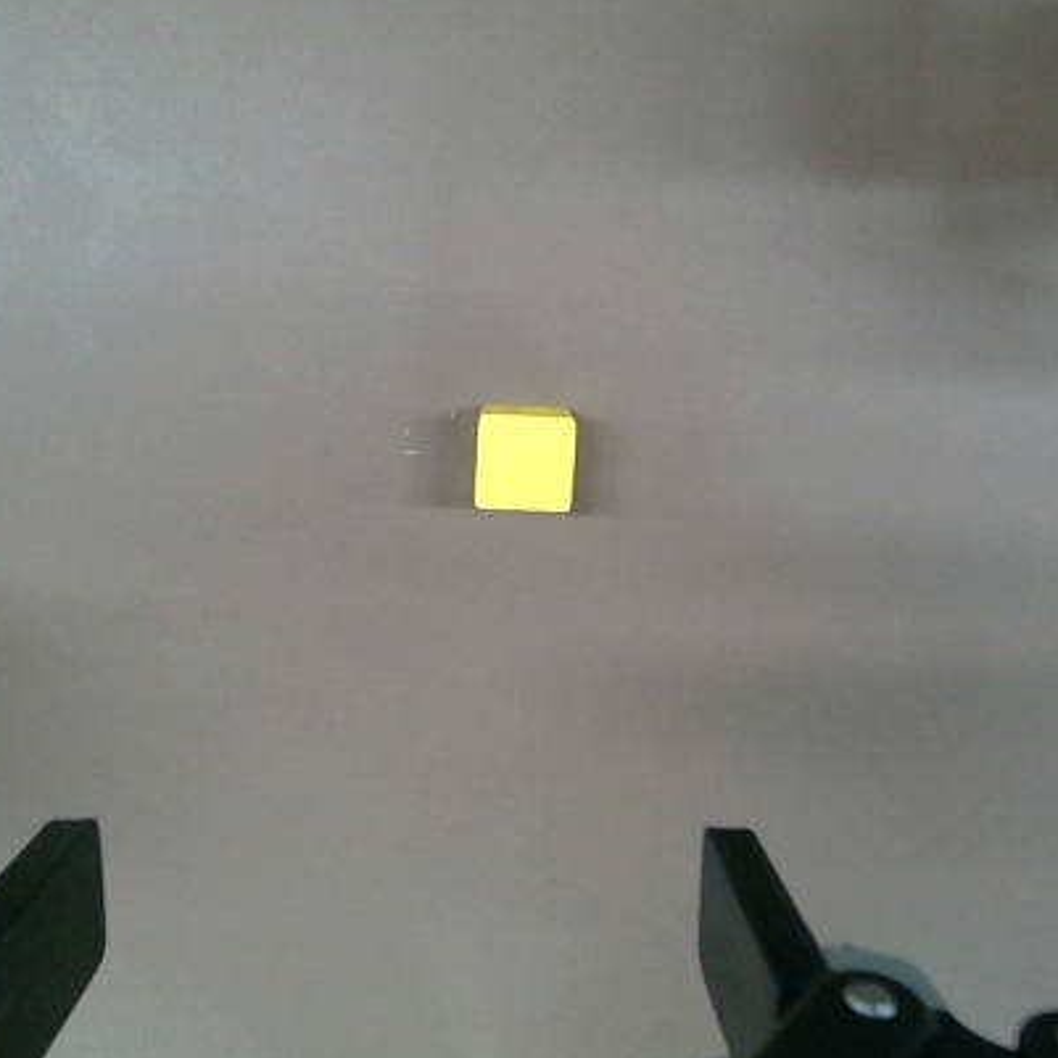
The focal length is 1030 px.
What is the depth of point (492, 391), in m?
0.567
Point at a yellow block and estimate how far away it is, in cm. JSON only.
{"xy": [529, 444], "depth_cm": 52.0}
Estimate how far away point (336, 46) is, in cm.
53.8
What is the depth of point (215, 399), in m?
0.572
